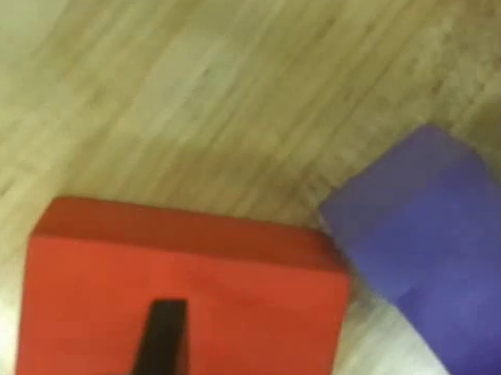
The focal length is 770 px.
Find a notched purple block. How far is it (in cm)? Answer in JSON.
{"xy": [429, 238], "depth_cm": 17.8}
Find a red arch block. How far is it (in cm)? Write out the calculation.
Location: (120, 254)
Edges: (22, 310), (336, 340)
Size in pixels = sqrt((336 - 22)^2 + (340 - 310)^2) = 315 px
Physical size: about 7.3 cm
Distance from the camera = focal length * physical size / size in pixels = 770 * 7.3 / 315 = 17.8 cm
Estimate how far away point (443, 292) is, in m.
0.198
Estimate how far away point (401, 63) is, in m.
0.202
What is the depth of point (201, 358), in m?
0.182
